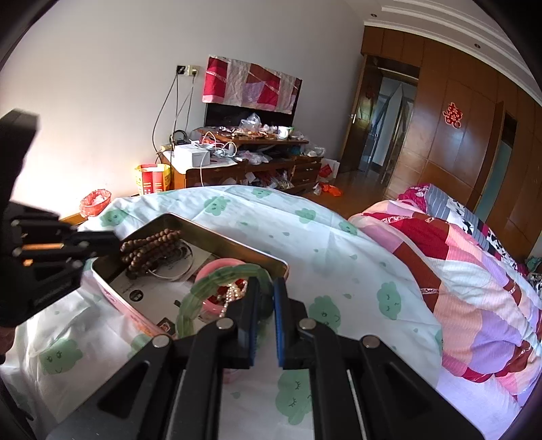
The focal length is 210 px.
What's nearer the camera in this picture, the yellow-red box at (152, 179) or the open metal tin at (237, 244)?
open metal tin
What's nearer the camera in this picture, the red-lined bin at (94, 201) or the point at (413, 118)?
red-lined bin at (94, 201)
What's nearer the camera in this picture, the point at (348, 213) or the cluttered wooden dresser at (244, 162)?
cluttered wooden dresser at (244, 162)
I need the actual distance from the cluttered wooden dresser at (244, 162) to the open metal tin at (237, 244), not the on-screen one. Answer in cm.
114.7
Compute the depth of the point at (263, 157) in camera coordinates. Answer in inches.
55.7
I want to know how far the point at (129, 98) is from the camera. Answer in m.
0.920
